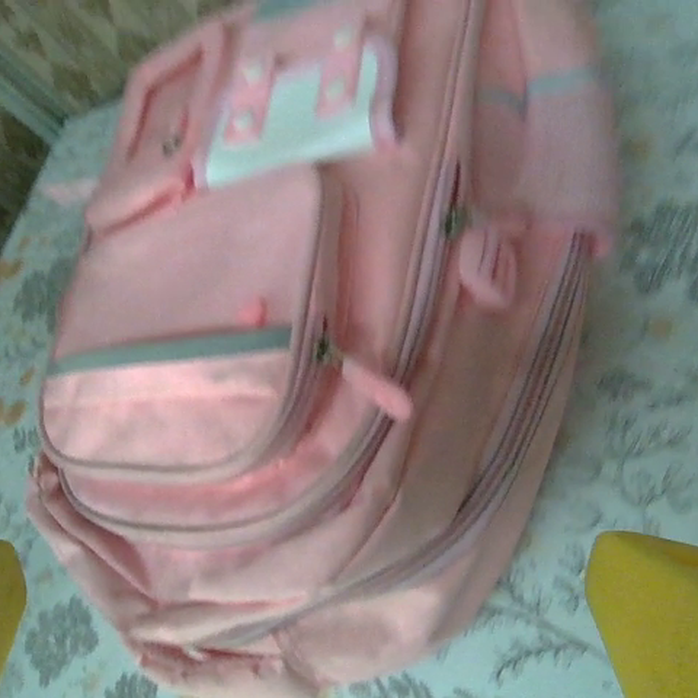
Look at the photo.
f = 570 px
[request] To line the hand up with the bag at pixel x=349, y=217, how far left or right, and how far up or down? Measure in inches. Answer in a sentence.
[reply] In its own frame, the gripper should go toward the bag at pixel x=349, y=217 by 0.9 in right and 0.8 in up.
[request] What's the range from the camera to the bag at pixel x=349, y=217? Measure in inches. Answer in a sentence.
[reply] Along the camera's viewing axis, the bag at pixel x=349, y=217 is 9.6 in out.
